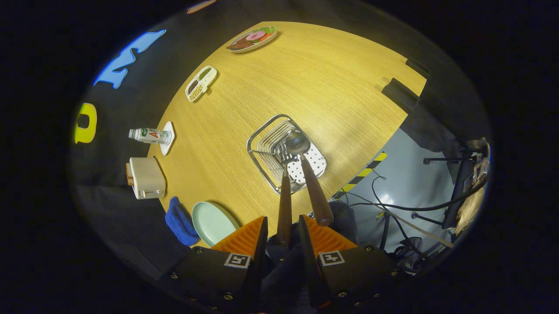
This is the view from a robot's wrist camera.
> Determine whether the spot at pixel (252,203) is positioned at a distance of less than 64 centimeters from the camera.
Yes.
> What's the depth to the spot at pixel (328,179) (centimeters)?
It's roughly 24.3 centimeters from the lens.
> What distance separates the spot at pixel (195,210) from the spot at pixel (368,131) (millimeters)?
Looks like 504 millimeters.
